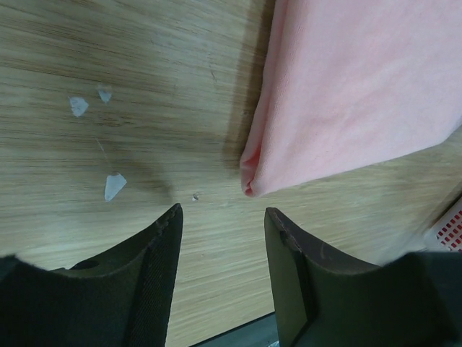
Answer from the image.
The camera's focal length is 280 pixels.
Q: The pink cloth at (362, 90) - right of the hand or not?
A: yes
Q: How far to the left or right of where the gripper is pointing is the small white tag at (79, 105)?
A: 5.1 centimetres left to line up with the small white tag at (79, 105).
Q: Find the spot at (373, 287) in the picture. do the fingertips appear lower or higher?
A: In the picture, the fingertips appear higher than the spot at (373, 287).
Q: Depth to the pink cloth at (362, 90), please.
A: Estimated at 14.7 centimetres.
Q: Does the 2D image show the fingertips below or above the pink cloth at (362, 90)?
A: The fingertips appear below the pink cloth at (362, 90) in the 2D image.
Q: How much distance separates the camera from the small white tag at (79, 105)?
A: Somewhere near 10.1 centimetres.
